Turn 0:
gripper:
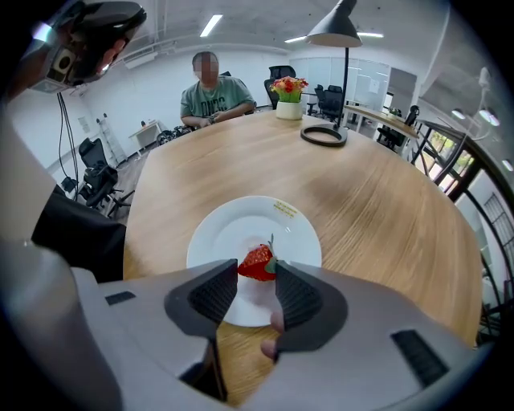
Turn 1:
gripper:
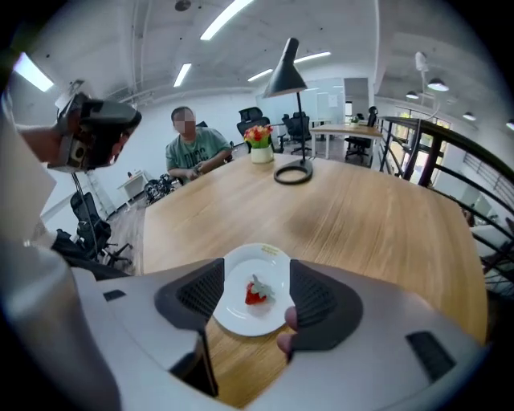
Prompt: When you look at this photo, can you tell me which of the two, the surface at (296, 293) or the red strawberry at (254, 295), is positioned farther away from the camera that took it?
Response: The red strawberry at (254, 295)

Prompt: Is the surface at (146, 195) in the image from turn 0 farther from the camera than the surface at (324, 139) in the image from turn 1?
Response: Nope

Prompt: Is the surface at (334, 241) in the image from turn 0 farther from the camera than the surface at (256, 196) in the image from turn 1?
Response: Nope

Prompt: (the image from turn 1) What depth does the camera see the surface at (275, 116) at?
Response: Around 4.833 m

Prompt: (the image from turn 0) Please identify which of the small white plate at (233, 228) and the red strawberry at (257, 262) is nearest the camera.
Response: The red strawberry

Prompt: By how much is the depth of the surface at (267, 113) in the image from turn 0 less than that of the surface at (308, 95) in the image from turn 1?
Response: 2.859 m

